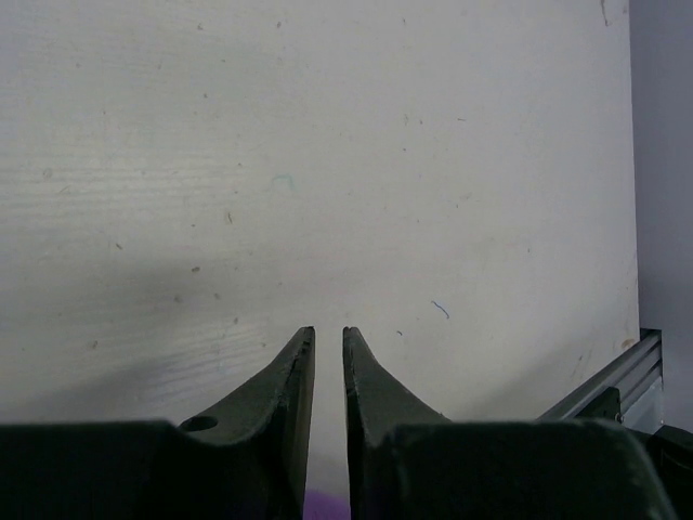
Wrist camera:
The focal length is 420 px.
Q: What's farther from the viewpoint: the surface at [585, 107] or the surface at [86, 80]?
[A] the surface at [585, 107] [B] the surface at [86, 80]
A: A
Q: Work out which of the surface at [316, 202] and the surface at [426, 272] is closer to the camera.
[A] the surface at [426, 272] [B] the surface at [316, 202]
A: B
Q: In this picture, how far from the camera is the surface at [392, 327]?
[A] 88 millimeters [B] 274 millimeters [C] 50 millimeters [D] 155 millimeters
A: B
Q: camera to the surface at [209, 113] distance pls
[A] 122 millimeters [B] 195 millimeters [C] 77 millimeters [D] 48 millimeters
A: B
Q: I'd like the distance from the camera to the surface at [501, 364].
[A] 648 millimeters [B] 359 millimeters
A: B
